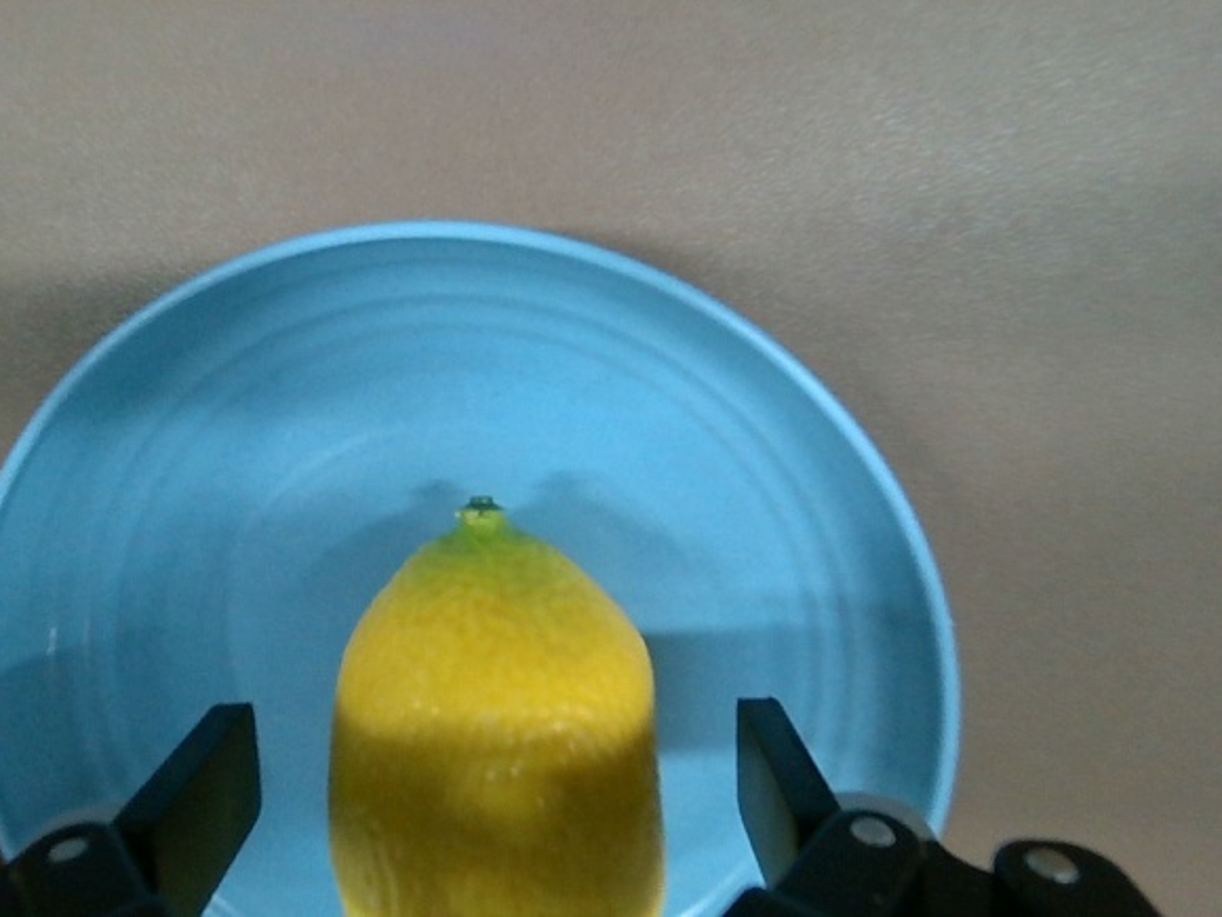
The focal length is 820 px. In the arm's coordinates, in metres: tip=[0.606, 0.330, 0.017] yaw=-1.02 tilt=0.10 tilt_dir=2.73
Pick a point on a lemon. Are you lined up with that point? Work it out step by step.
Lemon: pixel (496, 728)
Going straight down, the gripper lands at: (499, 711)
Offset right in the image ≈ 0.005 m
Offset up in the image ≈ 0.020 m (as if seen from straight overhead; perspective puts the point's pixel below the landing spot)
Image right, in the arm's axes = (cos(yaw), sin(yaw)) = (cos(-1.02), sin(-1.02)) = (0.523, -0.852)
Image up, in the arm's axes = (-sin(yaw), cos(yaw)) = (0.852, 0.523)
Move = offset right × image right + offset up × image up = 0.005 × (0.523, -0.852) + 0.020 × (0.852, 0.523) = (0.020, 0.006) m
Target = tip + move = (0.606, 0.330) + (0.020, 0.006) = (0.626, 0.336) m
Distance to move = √(0.020² + 0.006²) = 0.021 m
Lined up (within 0.02 m)? 0.021 ≥ 0.02, so no
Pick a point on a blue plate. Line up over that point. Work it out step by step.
Blue plate: pixel (190, 456)
Going straight down, the gripper lands at: (499, 711)
Offset right in the image ≈ -0.062 m
Offset up in the image ≈ 0.051 m
Image right, in the arm's axes = (cos(yaw), sin(yaw)) = (cos(-1.02), sin(-1.02)) = (0.523, -0.852)
Image up, in the arm's axes = (-sin(yaw), cos(yaw)) = (0.852, 0.523)
Move = offset right × image right + offset up × image up = -0.062 × (0.523, -0.852) + 0.051 × (0.852, 0.523) = (0.011, 0.079) m
Target = tip + move = (0.606, 0.330) + (0.011, 0.079) = (0.617, 0.409) m
Distance to move = √(0.011² + 0.079²) = 0.080 m
Lined up before moving (within 0.02 m)? 0.080 ≥ 0.02, so no
